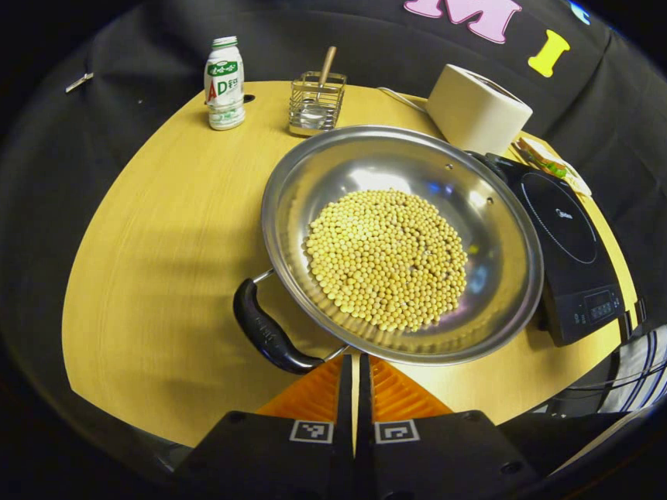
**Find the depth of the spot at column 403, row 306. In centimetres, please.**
Roughly 21.4 cm from the viewpoint.

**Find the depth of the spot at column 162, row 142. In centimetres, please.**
Roughly 31.6 cm from the viewpoint.

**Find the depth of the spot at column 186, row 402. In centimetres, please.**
Roughly 14.9 cm from the viewpoint.

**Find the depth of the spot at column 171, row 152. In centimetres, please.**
Roughly 30.3 cm from the viewpoint.

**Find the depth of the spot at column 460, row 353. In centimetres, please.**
Roughly 14.6 cm from the viewpoint.

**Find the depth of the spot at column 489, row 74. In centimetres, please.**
Roughly 41.6 cm from the viewpoint.

